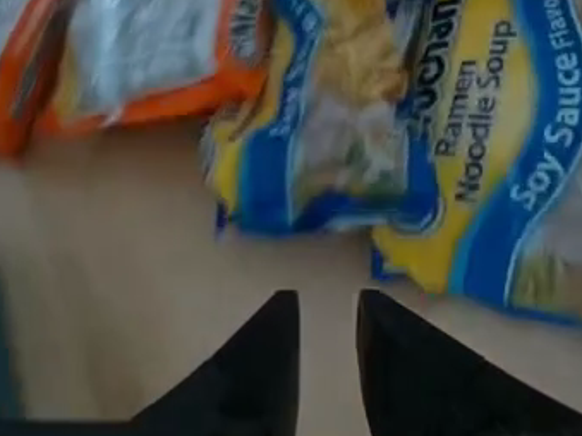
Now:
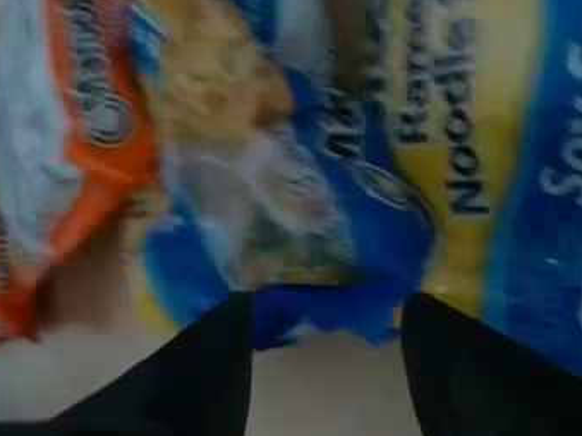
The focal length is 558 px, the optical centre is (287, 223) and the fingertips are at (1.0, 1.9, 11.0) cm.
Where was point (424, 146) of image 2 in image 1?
[452, 159]
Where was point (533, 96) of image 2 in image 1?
[523, 146]
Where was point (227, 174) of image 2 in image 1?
[339, 115]
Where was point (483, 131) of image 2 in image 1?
[489, 158]
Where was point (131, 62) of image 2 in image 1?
[276, 18]
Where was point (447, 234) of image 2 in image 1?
[446, 211]
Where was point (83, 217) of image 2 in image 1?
[177, 101]
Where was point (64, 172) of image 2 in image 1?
[205, 66]
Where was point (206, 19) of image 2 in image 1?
[380, 27]
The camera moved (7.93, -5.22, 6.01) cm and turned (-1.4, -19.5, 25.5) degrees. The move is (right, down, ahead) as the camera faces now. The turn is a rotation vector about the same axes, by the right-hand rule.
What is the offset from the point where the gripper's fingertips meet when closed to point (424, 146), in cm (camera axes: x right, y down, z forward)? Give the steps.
Match in image 1: (452, 159)
Lens distortion: small
Without the rotation = (452, 159) rotated by (1.4, 19.5, -25.5) degrees = (627, 11)
Disparity in x = 627 − 424 = 203 px
Pixels from centre = 627 − 287 = 340 px
Depth = (focal length × move right − pixels from centre × move ahead) ÷ disparity = (558 × 7.93 − 340 × 6.01) ÷ 203 = (4424.94 − 2043.4) ÷ 203 = 2381.54 ÷ 203 = 11.7 cm
Right of the camera = (x − centre x) × depth ÷ focal length = (424 − 287) × 11.7 ÷ 558 = 2.9 cm
Down from the camera = (y − centre y) × depth ÷ focal length = (146 − 223) × 11.7 ÷ 558 = -1.6 cm
Offset = (right, down, depth) − fingertips = (2.9, -1.6, 11.7) − (1.0, 1.9, 11.0) = (1.9, -3.5, 0.7) cm
Between the fingers? no
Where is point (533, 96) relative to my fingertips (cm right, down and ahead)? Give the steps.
Match in image 1: (523, 146)
Lens distortion: small
Without the rotation = (523, 146) rotated by (1.4, 19.5, -25.5) degrees = (711, -51)
Disparity in x = 711 − 533 = 178 px
Pixels from centre = 711 − 287 = 424 px
Depth = (focal length × move right − pixels from centre × move ahead) ÷ disparity = (558 × 7.93 − 424 × 6.01) ÷ 178 = (4424.94 − 2548.24) ÷ 178 = 1876.7 ÷ 178 = 10.5 cm
Right of the camera = (x − centre x) × depth ÷ focal length = (533 − 287) × 10.5 ÷ 558 = 4.6 cm
Down from the camera = (y − centre y) × depth ÷ focal length = (96 − 223) × 10.5 ÷ 558 = -2.4 cm
Offset = (right, down, depth) − fingertips = (4.6, -2.4, 10.5) − (1.0, 1.9, 11.0) = (3.6, -4.3, -0.5) cm
Between the fingers? no
